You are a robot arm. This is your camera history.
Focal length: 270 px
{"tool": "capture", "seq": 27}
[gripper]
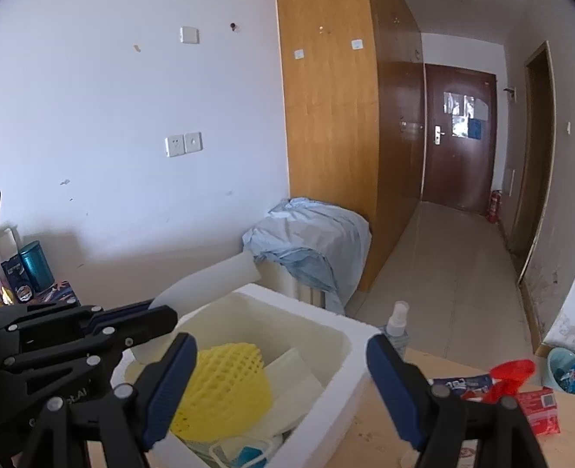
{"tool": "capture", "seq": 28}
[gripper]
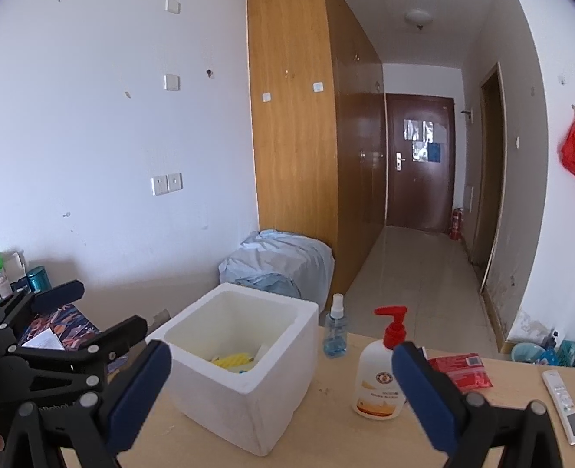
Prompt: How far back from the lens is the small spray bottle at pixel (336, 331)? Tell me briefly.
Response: Maybe 447 millimeters.

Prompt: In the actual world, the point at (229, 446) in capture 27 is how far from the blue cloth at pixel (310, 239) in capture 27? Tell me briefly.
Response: About 1139 millimeters, straight-line.

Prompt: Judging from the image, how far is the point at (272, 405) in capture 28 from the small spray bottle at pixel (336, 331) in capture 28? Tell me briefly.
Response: Around 216 millimeters, point to point.

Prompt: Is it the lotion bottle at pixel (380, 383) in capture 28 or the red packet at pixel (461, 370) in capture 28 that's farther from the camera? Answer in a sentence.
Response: The red packet lies farther out.

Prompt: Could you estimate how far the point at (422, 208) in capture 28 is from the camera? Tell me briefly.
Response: Close to 3578 millimeters.

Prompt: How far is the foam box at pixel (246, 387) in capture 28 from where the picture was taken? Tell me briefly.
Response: Close to 218 millimeters.

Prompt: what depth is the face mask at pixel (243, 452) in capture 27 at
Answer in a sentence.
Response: The face mask at pixel (243, 452) in capture 27 sits about 137 millimeters away.

